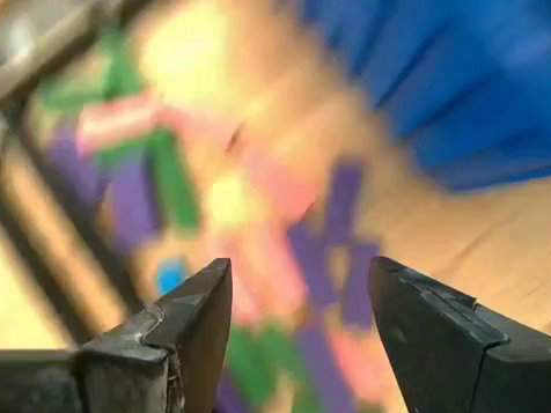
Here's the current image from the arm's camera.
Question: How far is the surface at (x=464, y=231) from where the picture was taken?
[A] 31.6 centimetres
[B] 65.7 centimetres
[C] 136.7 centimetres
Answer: [A]

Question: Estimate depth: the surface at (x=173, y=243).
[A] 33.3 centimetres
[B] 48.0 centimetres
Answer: [A]

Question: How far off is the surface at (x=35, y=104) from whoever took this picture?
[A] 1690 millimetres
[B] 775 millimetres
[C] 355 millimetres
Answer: [C]

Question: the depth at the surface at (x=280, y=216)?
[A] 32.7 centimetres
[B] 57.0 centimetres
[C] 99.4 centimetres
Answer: [A]

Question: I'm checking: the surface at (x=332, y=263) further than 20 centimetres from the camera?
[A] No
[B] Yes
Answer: [B]

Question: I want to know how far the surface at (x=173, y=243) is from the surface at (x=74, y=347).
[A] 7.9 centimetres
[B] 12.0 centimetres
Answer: [B]

